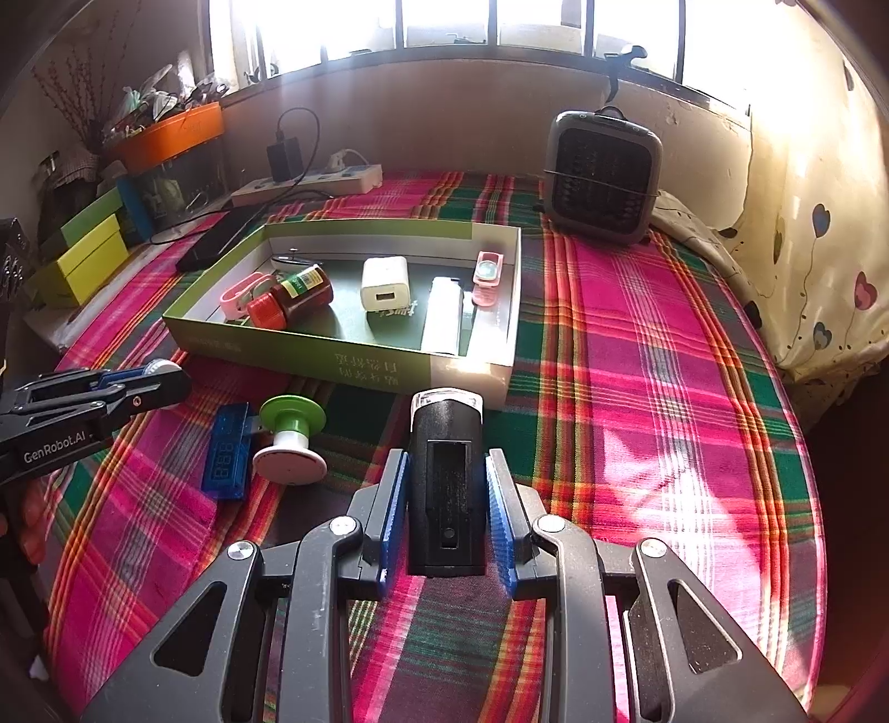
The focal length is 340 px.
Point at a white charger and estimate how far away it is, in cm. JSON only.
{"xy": [384, 277], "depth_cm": 22.4}
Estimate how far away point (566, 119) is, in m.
0.250
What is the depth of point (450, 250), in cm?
26.8
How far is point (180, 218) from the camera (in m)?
0.460
